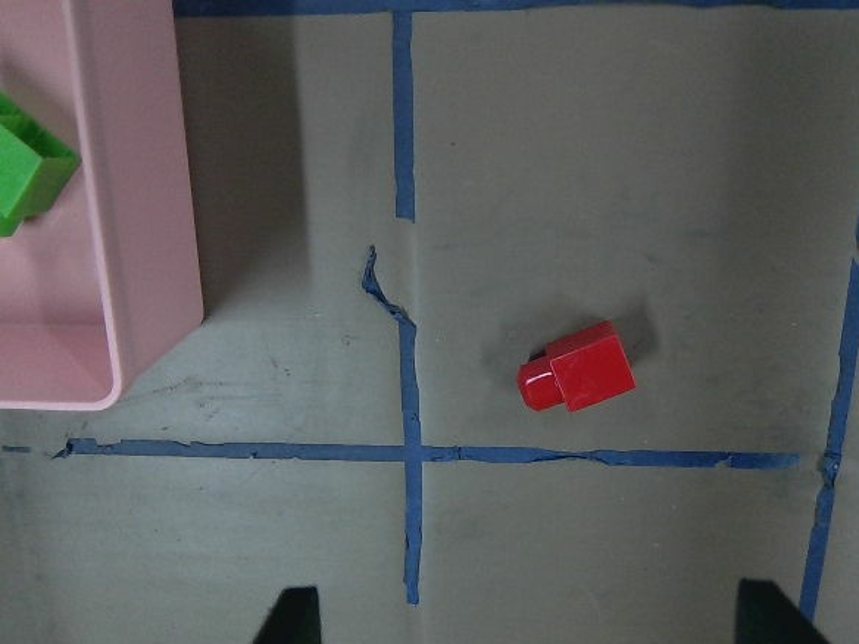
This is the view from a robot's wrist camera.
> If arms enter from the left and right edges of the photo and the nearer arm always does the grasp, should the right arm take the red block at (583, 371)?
yes
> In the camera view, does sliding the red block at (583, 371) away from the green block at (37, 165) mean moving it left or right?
right
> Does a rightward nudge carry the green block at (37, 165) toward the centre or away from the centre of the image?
toward the centre
